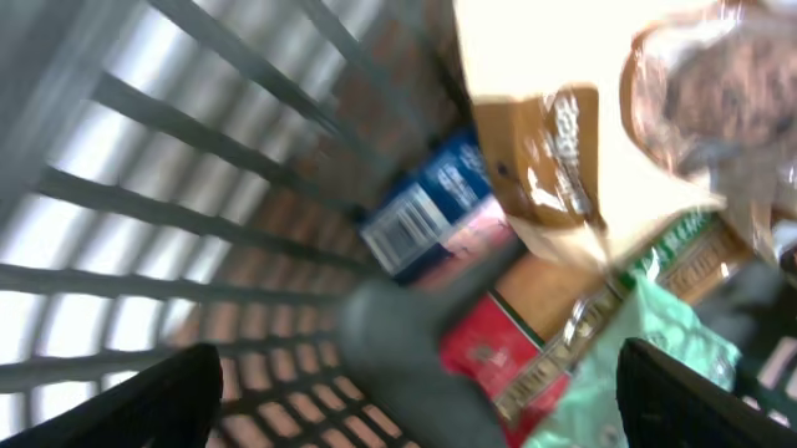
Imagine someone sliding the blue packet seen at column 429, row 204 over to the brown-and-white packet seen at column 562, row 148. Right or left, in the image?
right
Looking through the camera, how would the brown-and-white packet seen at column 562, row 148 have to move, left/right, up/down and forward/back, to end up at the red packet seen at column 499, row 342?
1.5 centimeters to the left / 10.4 centimeters down / 5.3 centimeters forward
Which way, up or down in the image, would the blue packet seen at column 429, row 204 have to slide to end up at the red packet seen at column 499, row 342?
down
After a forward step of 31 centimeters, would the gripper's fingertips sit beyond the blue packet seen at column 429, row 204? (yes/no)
yes
